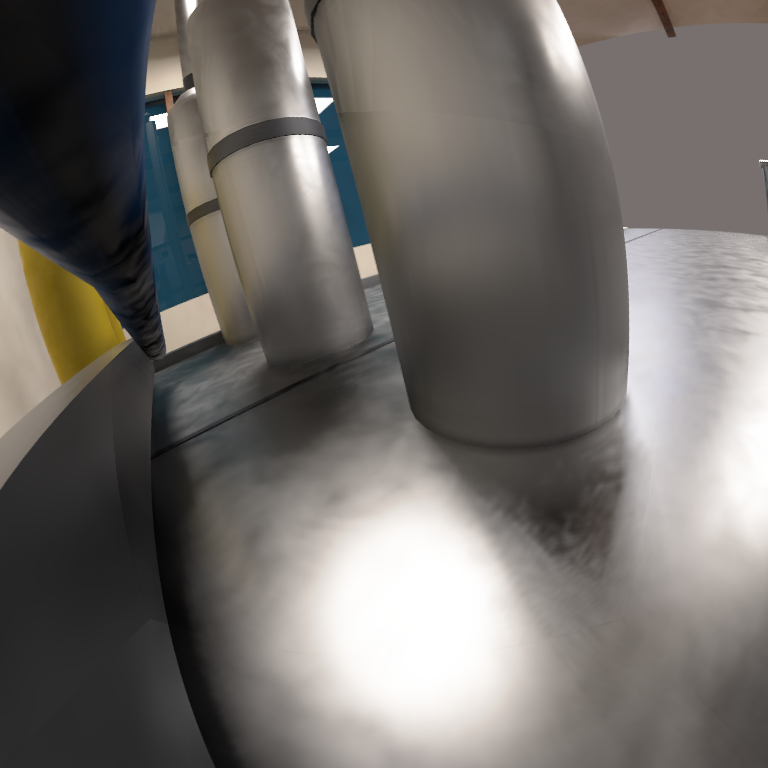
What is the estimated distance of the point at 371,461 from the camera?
0.219 meters

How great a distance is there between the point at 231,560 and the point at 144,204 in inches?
6.77

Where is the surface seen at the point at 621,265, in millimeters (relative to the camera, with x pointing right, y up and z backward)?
(137, 69, -160)

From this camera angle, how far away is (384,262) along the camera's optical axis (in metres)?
0.202

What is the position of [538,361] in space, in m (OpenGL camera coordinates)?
(0.080, 0.012, -0.168)

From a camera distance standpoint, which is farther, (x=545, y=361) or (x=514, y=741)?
(x=545, y=361)

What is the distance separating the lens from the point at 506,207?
0.139 m

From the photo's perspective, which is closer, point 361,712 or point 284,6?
point 361,712

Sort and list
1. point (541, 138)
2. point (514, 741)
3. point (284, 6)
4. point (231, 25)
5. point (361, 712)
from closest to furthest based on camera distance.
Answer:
point (514, 741), point (361, 712), point (541, 138), point (231, 25), point (284, 6)

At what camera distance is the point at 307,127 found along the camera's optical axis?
14.60 inches

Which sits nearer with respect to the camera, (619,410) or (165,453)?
(619,410)

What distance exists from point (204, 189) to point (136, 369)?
49.2 centimetres

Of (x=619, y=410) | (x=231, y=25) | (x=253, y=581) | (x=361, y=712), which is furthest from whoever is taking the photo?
(x=231, y=25)

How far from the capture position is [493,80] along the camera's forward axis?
4.39 inches

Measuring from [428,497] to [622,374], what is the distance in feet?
0.478

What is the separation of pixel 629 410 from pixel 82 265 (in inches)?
11.32

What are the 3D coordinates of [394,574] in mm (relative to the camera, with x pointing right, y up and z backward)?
(5, -82, -135)

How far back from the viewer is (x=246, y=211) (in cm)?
38.7

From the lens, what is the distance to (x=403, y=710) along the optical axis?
7.8 centimetres

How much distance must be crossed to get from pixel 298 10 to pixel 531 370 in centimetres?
311.8

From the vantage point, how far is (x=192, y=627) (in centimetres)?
11.7

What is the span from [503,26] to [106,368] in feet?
1.054

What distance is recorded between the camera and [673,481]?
127mm
